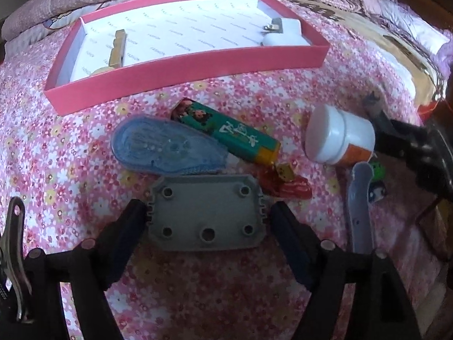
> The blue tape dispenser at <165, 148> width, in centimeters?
3.7 cm.
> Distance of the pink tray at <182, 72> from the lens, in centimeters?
15.6 cm.
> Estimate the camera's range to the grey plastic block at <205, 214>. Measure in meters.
0.110 m.
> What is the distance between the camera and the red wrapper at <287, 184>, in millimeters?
118 mm.
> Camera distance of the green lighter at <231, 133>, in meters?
0.132 m.
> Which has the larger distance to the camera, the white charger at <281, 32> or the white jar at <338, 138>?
The white charger.
